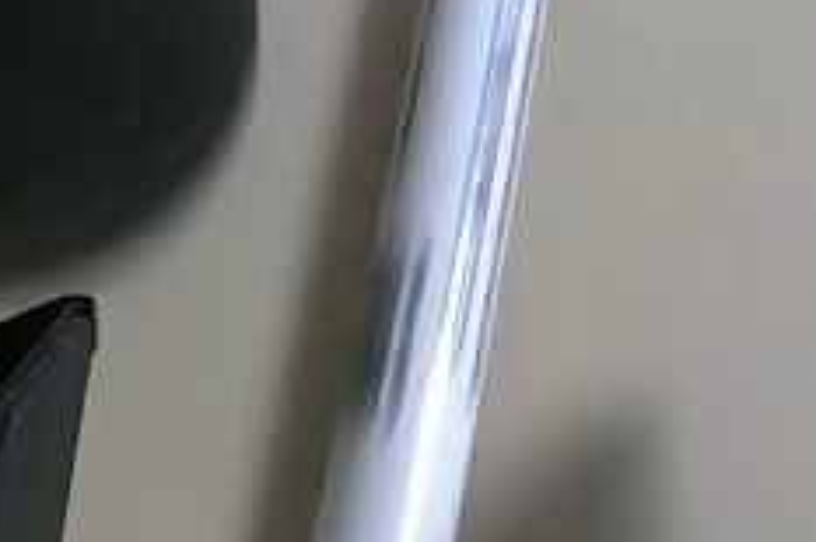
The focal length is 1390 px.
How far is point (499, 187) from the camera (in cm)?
15.6
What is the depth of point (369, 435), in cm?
15.0
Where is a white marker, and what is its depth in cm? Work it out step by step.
Location: (408, 431)
Edge pixels: (394, 169), (512, 190)
Apparent span = √((512 − 394)² + (190 − 169)²) = 120 px
Real span ≈ 1.3 cm
Depth = focal length × real span / apparent span = 1390 × 1.3 / 120 = 15.1 cm
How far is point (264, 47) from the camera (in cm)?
16.3
